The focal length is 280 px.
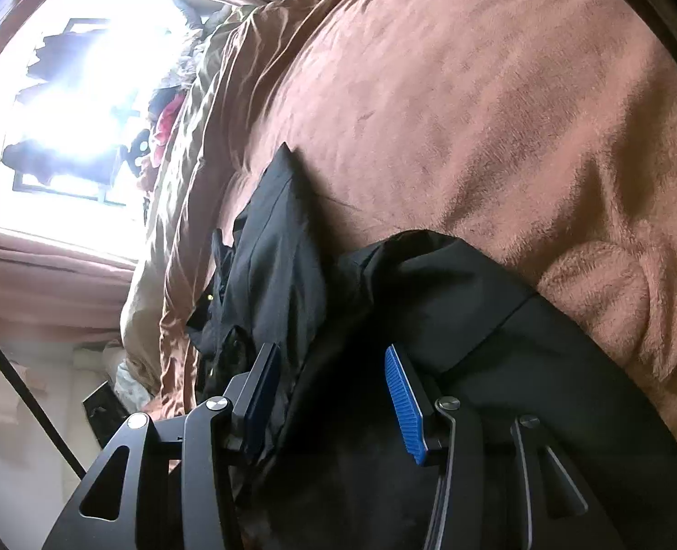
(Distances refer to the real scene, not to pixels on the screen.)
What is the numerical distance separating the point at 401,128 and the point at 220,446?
0.205m

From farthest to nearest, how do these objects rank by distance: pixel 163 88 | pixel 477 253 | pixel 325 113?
pixel 163 88 → pixel 325 113 → pixel 477 253

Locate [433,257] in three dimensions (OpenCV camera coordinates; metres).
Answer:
(0.042, -0.008, 0.119)

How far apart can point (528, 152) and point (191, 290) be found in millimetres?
717

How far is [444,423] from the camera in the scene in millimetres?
69

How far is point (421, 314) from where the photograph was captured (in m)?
0.119

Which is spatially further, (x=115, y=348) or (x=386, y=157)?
(x=115, y=348)

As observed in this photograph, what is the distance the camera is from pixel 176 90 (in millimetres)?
1064

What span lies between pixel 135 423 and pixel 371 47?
34.4cm

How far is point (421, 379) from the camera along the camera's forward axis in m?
0.091

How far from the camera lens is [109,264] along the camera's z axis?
46.74 inches

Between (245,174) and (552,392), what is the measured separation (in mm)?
535

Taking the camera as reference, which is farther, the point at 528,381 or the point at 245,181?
the point at 245,181

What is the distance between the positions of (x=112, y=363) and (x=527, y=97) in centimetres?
182.5

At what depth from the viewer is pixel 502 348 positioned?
0.089 meters

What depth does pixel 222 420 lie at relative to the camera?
0.223ft

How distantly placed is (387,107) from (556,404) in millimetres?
220

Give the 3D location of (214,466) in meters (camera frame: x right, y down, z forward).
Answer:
(-0.028, 0.044, 0.049)

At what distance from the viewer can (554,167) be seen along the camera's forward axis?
91 mm

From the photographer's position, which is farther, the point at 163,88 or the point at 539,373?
the point at 163,88

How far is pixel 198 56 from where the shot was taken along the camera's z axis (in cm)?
108.6

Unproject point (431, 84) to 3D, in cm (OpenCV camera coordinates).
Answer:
(6.6, -13.4, 15.7)

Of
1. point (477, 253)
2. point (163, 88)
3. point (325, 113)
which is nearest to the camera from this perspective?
point (477, 253)
